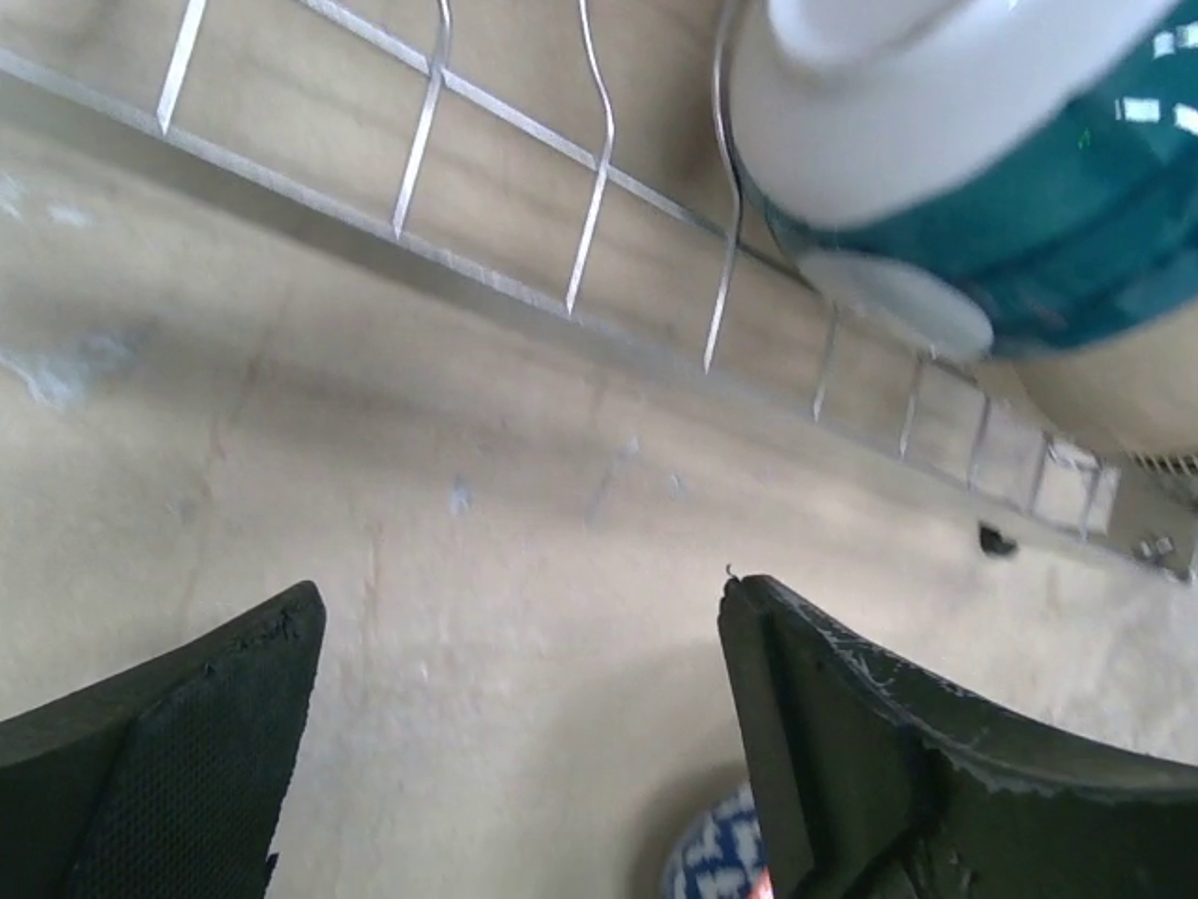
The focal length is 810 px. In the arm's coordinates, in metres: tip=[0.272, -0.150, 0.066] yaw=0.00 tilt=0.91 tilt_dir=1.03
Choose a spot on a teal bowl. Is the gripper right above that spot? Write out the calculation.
Teal bowl: at (1084, 186)
Going straight down, the gripper lands at: (415, 542)
Error right in the picture ~ 0.064 m
Error up in the picture ~ 0.070 m
Picture right, in the arm's axes = (cos(yaw), sin(yaw)) = (cos(0.00), sin(0.00)) = (1.000, 0.000)
Picture up, in the arm's axes = (-sin(yaw), cos(yaw)) = (0.000, 1.000)
Move = error right * picture right + error up * picture up = 0.064 * (1.000, 0.000) + 0.070 * (0.000, 1.000) = (0.064, 0.070) m
New position = tip + move = (0.272, -0.150) + (0.064, 0.070) = (0.336, -0.080) m
Distance to move = sqrt(0.064**2 + 0.070**2) = 0.095 m
Lined up (within 0.02 m)? 0.095 >= 0.02, so no
